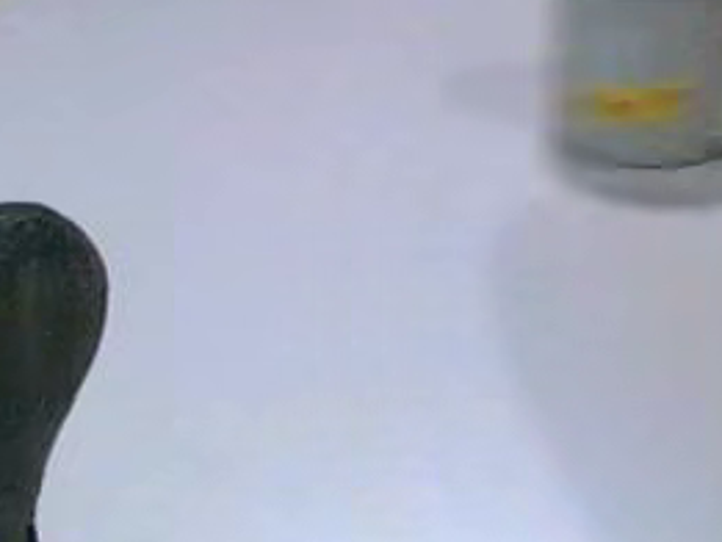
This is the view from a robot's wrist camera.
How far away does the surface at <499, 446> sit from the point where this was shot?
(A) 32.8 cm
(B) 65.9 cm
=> (A)
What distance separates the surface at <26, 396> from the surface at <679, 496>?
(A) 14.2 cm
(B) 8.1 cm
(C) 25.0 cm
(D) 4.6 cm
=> (C)
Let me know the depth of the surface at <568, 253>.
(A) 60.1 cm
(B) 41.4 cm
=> (B)
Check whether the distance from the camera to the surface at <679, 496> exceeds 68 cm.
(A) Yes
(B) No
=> (B)
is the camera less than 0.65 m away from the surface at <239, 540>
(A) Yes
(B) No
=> (A)
